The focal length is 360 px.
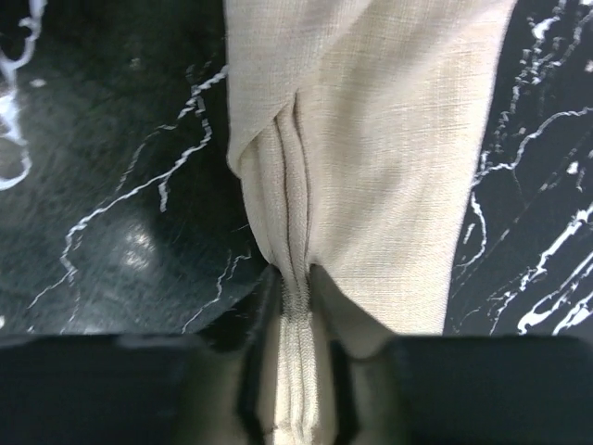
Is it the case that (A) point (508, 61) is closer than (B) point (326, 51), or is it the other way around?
(B) point (326, 51)

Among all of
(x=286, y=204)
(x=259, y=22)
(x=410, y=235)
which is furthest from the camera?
(x=410, y=235)

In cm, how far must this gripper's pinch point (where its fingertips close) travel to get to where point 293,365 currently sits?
3.9

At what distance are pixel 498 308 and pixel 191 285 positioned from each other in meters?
0.177

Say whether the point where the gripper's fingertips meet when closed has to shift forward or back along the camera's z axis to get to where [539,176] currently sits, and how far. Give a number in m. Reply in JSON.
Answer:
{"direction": "forward", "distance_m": 0.029}

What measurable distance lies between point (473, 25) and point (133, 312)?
0.164 m

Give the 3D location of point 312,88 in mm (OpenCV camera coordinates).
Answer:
(4, -47, 123)

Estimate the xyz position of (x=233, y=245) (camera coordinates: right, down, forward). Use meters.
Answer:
(-0.026, 0.007, 0.141)

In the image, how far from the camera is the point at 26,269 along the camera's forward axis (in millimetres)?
120

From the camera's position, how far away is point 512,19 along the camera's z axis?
138 millimetres

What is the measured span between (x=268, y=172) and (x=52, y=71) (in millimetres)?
67

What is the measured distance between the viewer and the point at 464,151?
0.147 metres

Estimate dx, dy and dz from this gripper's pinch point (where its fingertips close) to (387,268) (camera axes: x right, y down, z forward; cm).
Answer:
(3.9, -0.2, 0.4)

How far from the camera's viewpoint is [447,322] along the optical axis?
203mm

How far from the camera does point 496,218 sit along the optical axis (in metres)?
0.181

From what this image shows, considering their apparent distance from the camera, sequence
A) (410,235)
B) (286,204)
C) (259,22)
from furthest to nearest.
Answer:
(410,235) → (286,204) → (259,22)

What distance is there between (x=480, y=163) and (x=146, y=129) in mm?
138

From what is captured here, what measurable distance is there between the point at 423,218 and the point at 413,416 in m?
0.128

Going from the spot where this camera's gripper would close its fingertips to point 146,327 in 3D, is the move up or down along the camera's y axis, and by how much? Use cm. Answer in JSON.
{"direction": "down", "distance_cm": 2.1}

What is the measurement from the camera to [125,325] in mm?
141

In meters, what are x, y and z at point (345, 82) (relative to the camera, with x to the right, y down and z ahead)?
(0.016, -0.050, 0.125)

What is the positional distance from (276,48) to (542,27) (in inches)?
4.42

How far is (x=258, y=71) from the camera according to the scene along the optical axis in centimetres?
11.1

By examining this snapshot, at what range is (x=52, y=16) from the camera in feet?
0.312

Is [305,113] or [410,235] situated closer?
[305,113]

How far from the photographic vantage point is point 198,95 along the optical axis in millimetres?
115

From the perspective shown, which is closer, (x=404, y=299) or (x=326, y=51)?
(x=326, y=51)
